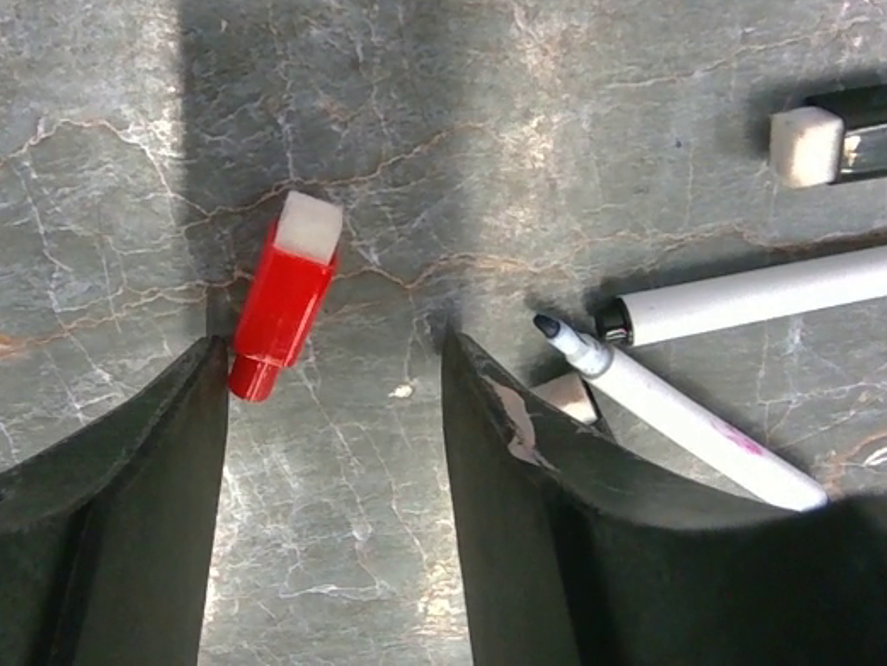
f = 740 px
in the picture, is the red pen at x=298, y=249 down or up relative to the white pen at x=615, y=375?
up
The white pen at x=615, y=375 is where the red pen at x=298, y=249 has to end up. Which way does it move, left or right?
right
